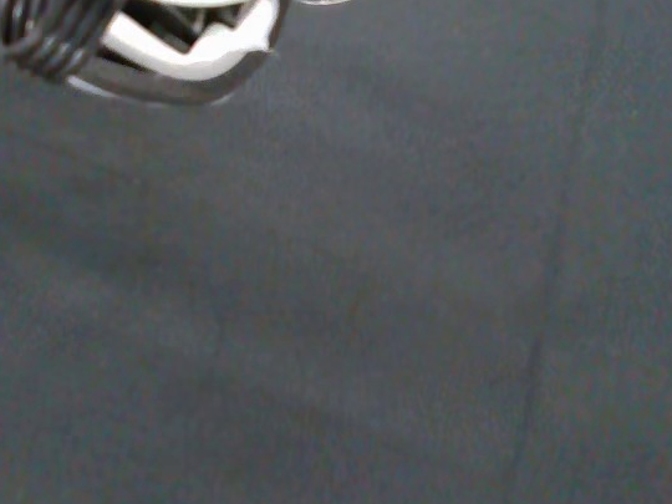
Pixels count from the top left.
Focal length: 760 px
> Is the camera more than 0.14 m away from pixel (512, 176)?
Yes.
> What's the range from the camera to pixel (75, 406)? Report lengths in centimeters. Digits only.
25.4
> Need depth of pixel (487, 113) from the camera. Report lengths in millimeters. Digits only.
346
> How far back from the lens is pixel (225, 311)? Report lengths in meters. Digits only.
0.280
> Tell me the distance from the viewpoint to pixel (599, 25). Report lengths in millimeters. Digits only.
385
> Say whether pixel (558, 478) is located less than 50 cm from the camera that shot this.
Yes.
